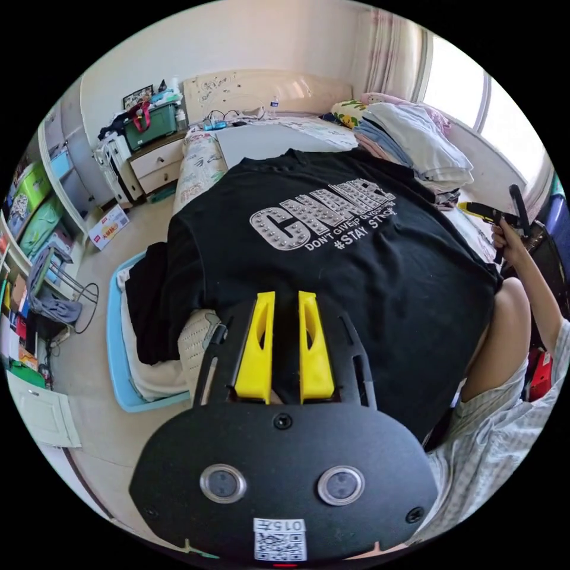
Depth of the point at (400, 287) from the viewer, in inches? Approximately 7.8 inches
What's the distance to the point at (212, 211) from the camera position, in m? Approximately 0.279 meters
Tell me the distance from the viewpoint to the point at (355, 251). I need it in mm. Approximately 224 millimeters
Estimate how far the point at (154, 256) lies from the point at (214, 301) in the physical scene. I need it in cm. Approximately 45.3 centimeters
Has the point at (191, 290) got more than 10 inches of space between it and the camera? No
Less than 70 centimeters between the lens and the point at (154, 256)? Yes
